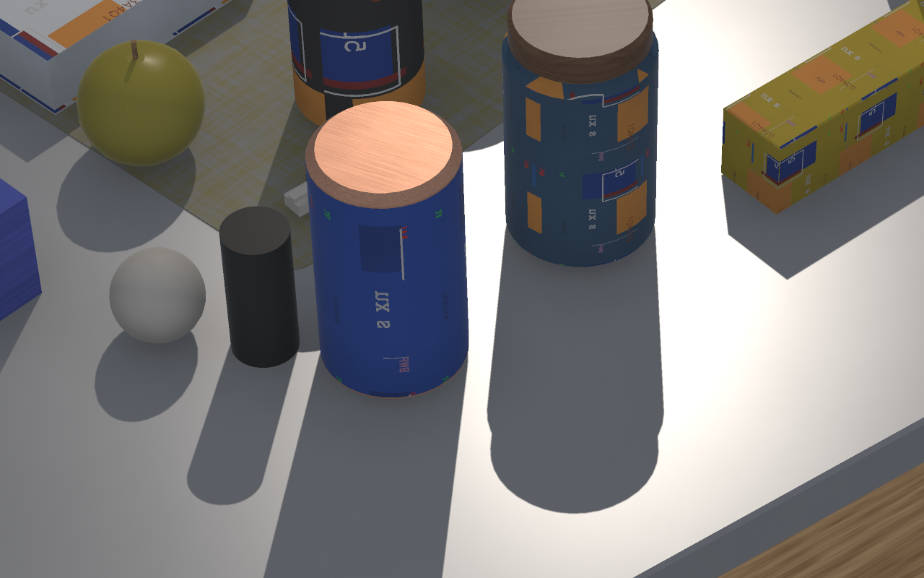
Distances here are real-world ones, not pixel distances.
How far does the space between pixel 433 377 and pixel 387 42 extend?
179 millimetres

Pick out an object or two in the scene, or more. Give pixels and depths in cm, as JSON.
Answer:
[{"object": "cylinder", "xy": [260, 286], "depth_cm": 143.9}, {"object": "can", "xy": [388, 248], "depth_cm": 138.9}]

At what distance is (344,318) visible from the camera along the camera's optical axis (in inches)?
56.15

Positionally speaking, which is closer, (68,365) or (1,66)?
(68,365)

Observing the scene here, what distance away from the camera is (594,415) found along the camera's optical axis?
1.447 m

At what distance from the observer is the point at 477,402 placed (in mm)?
1455

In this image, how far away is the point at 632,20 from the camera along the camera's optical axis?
1.443m

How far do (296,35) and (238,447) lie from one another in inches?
8.63

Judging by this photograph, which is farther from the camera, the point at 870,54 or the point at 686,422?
the point at 870,54

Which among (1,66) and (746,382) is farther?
(1,66)

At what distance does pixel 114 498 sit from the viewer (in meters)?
1.420

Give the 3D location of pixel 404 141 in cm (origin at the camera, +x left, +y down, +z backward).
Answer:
(2.4, -6.2, -139.6)

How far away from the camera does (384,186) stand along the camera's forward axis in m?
1.376

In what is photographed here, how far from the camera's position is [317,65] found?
5.092ft

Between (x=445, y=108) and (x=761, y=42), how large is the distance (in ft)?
0.529

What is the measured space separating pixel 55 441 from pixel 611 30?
0.299 metres

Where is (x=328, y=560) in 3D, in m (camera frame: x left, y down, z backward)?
(0.056, 0.113, -1.391)

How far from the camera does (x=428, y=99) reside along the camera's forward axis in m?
1.600
